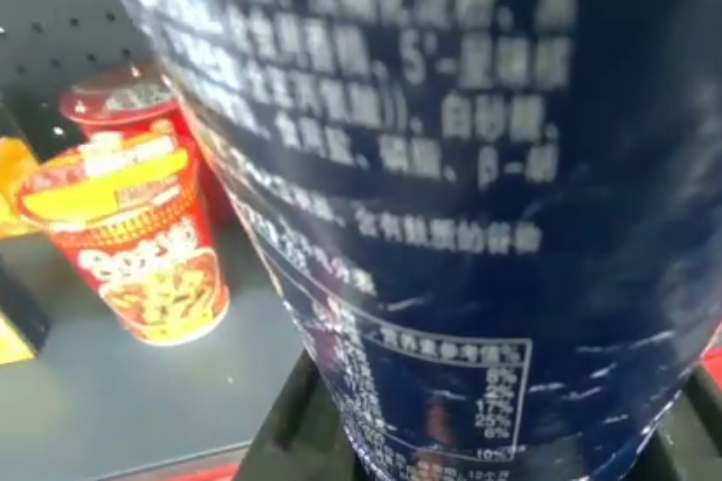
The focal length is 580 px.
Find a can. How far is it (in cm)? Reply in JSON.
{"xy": [112, 203], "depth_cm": 28.7}
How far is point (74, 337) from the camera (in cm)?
36.5
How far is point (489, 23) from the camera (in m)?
0.032
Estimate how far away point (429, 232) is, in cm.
4.2
